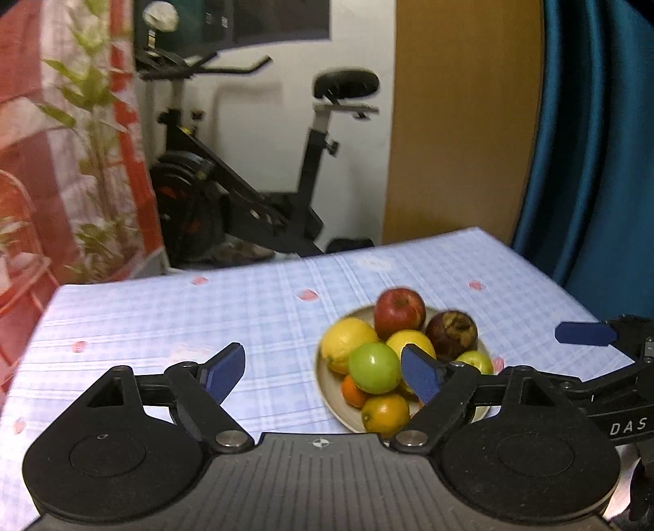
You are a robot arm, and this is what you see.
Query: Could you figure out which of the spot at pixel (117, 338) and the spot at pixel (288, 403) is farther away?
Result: the spot at pixel (117, 338)
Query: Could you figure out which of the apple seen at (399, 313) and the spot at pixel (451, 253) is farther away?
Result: the spot at pixel (451, 253)
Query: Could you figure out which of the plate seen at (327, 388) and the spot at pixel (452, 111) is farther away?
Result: the spot at pixel (452, 111)
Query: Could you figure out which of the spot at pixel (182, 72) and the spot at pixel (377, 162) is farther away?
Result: the spot at pixel (377, 162)
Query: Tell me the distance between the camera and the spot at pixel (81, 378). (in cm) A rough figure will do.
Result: around 27 cm
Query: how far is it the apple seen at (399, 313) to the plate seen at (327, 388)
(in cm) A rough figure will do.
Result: around 10 cm
